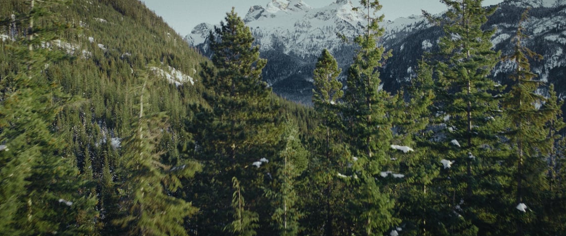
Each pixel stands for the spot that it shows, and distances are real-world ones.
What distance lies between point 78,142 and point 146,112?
3511 inches

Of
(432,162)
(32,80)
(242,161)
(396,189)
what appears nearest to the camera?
(32,80)

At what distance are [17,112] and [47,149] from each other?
5.82 feet

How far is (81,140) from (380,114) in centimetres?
9274

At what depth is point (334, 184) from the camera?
64.5ft

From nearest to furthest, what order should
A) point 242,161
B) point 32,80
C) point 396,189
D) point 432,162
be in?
point 32,80 < point 432,162 < point 242,161 < point 396,189

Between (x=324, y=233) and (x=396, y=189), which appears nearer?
(x=324, y=233)

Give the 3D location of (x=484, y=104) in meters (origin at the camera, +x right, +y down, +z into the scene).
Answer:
(9.78, -0.67, 12.10)

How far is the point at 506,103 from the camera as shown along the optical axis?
39.1ft

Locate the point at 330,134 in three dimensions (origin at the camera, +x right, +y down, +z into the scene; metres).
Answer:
(3.76, 1.33, 19.79)

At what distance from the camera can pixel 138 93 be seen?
284 inches

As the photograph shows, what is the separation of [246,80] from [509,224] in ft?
49.9

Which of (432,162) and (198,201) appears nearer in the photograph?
(432,162)

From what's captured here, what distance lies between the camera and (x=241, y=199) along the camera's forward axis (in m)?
11.3

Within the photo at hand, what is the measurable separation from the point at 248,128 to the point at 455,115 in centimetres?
1209

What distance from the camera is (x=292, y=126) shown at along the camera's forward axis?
18118 mm

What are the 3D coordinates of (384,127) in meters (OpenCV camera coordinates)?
(4.32, 0.39, 10.61)

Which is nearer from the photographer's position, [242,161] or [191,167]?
[191,167]

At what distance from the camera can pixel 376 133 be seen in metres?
10.3

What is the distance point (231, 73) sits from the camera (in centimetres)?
1676

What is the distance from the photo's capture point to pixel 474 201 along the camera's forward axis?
10934 millimetres

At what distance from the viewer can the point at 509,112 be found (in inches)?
428

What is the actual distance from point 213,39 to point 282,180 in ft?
37.7
